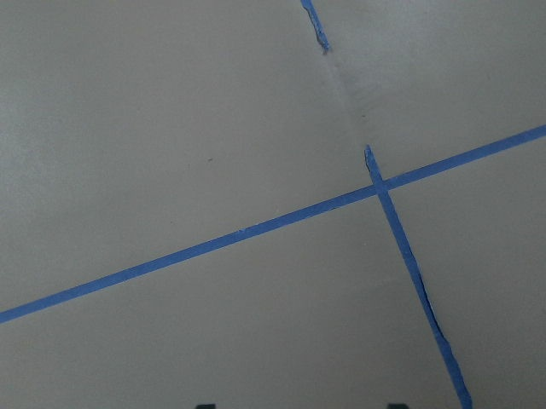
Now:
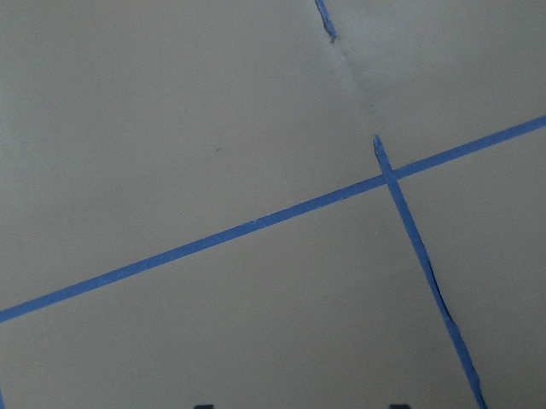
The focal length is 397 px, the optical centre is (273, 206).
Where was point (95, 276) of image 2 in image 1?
[89, 281]
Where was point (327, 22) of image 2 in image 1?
[320, 35]
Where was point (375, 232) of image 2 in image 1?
[365, 243]
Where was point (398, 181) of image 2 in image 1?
[389, 191]
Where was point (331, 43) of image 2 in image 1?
[324, 55]
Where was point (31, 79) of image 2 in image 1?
[38, 92]
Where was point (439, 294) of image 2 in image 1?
[430, 308]
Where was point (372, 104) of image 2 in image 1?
[364, 114]
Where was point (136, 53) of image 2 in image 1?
[136, 67]
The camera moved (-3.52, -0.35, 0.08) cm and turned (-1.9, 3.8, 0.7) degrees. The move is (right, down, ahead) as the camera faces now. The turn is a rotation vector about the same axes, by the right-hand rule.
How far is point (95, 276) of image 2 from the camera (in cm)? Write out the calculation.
Same point in image 1: (89, 281)
Lens distortion: small
With the camera's turn undone = (89, 281) rotated by (1.9, -3.8, -0.7) degrees = (58, 272)
Disparity in x = 58 - 95 = -37 px
Pixels from centre = 58 - 273 = -215 px
Depth = (focal length * move right - pixels from centre * move ahead) / disparity = (397 * (-3.52) - (-215) * 0.08) / (-37) = (-1397.44 - (-17.2)) / (-37) = -1380.24 / (-37) = 37.3 cm
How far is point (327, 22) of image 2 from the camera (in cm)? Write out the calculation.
Same point in image 1: (320, 35)
Lens distortion: small
With the camera's turn undone = (320, 35) rotated by (1.9, -3.8, -0.7) degrees = (292, 20)
Disparity in x = 292 - 327 = -35 px
Pixels from centre = 292 - 273 = 19 px
Depth = (focal length * move right - pixels from centre * move ahead) / disparity = (397 * (-3.52) - 19 * 0.08) / (-35) = (-1397.44 - 1.52) / (-35) = -1398.96 / (-35) = 40.0 cm
